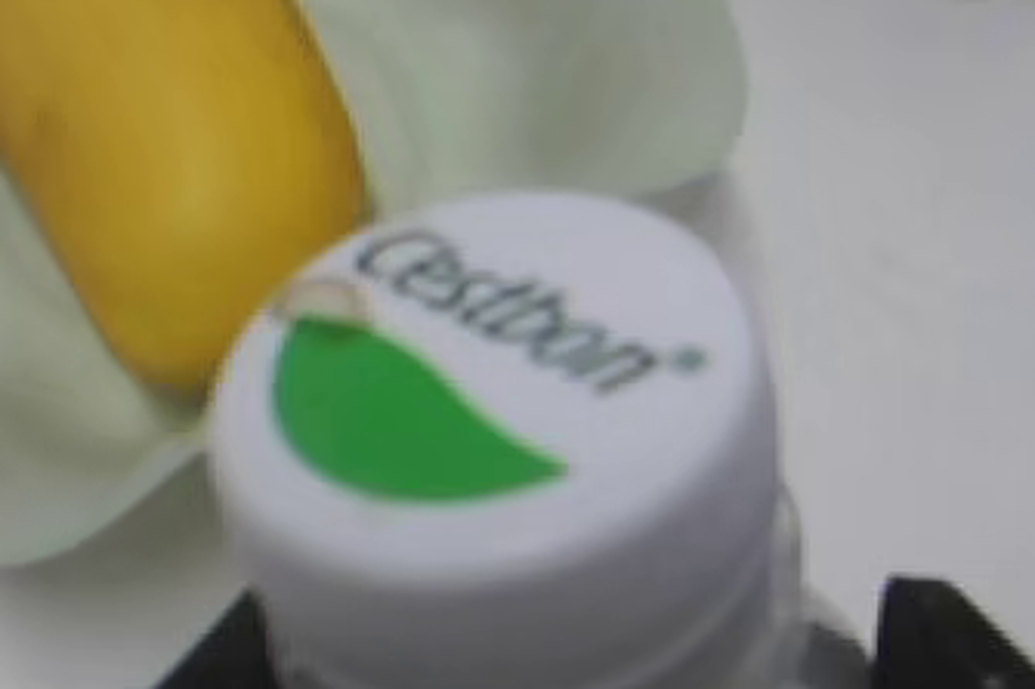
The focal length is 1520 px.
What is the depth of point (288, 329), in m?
0.09
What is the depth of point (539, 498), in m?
0.08
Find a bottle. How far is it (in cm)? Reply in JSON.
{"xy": [495, 464], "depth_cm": 8.2}
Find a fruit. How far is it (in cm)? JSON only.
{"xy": [140, 72], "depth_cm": 26.4}
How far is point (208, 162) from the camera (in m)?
0.26
